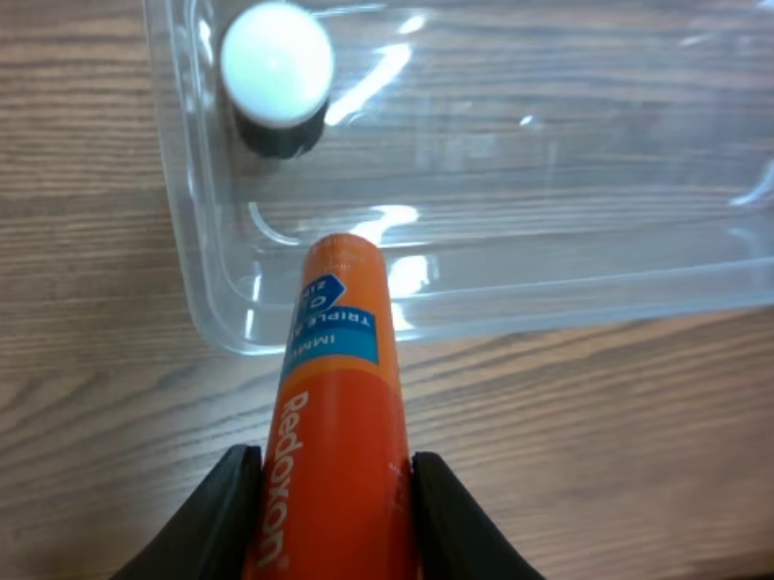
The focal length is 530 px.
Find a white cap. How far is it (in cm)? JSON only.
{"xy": [276, 49], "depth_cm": 13.2}
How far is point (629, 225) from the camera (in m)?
0.284
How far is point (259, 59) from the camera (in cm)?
13.2
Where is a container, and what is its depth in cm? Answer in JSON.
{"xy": [580, 155], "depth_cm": 27.0}
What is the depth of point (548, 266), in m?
0.285
